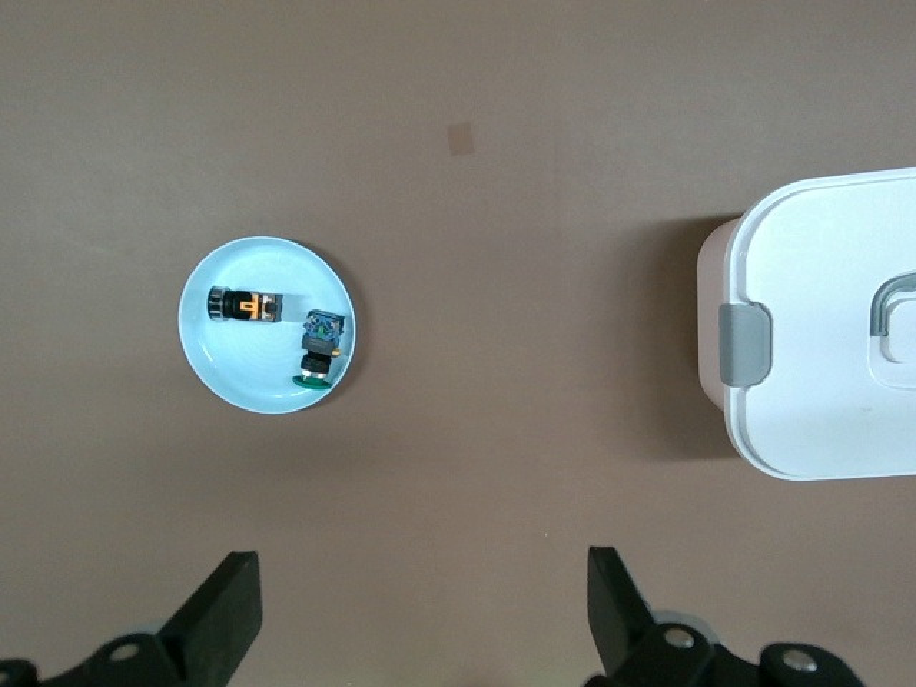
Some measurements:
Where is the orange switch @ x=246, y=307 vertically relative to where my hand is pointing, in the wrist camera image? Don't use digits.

up: three inches

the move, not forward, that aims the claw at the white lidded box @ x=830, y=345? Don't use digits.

right: eleven inches / up: two inches

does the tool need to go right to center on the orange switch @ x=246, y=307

no

